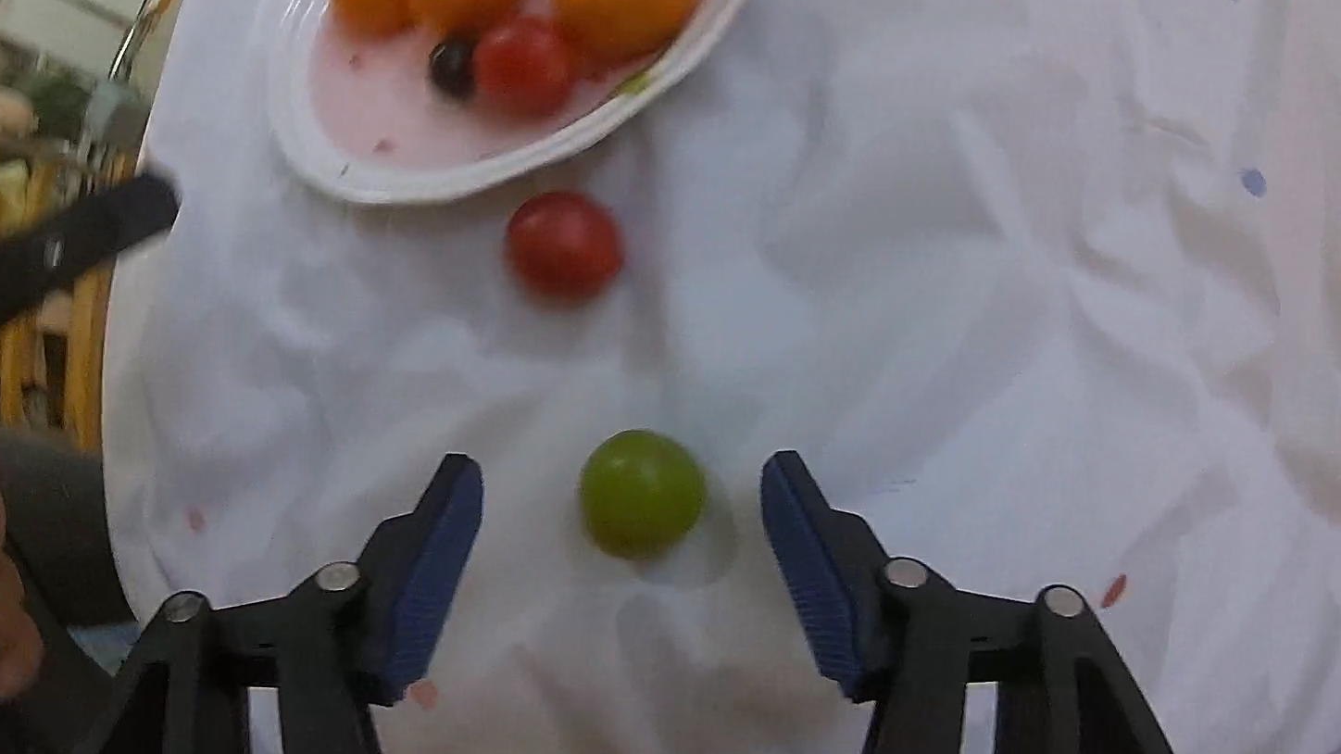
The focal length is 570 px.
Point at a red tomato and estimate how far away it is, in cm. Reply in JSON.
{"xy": [564, 248], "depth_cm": 15.0}
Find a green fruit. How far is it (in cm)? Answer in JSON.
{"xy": [642, 490], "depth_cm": 12.9}
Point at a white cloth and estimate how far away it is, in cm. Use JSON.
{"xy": [1012, 210], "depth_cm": 12.1}
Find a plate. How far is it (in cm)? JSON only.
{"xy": [364, 127], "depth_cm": 19.2}
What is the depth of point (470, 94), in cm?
18.0
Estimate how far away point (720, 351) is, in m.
0.148
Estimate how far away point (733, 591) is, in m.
0.125
